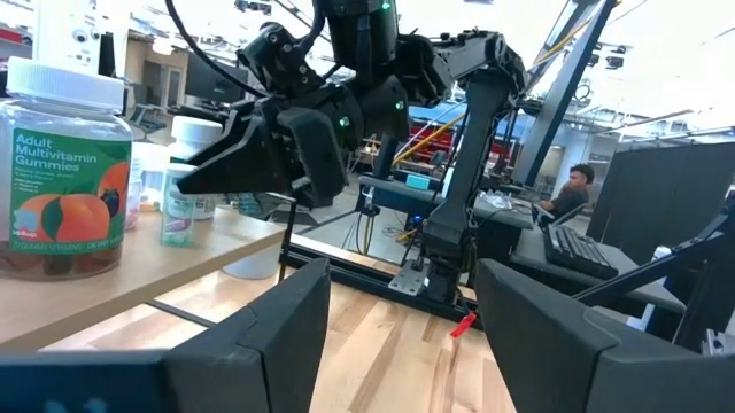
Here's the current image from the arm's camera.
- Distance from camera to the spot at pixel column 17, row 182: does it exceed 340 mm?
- No
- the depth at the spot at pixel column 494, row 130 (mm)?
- 550 mm
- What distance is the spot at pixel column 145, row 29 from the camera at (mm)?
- 5028 mm
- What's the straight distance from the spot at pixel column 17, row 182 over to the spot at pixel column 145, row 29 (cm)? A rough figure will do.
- 616 cm
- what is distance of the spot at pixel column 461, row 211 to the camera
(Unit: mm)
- 575 mm
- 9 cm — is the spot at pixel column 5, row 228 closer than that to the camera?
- No
